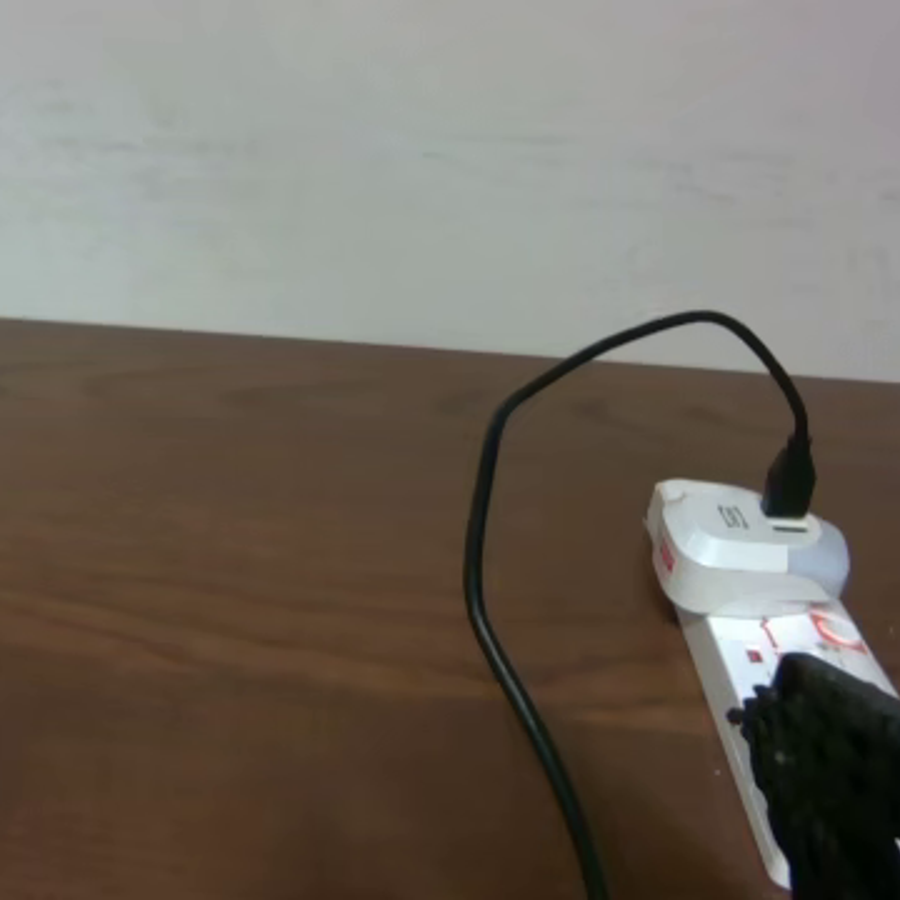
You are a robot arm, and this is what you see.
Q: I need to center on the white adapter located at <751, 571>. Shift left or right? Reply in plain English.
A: With respect to the fingers, the white adapter located at <751, 571> is located on the right.
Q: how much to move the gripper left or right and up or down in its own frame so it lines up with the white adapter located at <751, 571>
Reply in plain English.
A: The in-plane displacement from the gripper axis to the white adapter located at <751, 571> amounts to 16.6 cm to the right and 10.9 cm down.
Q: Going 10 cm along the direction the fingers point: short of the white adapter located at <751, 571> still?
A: Yes.
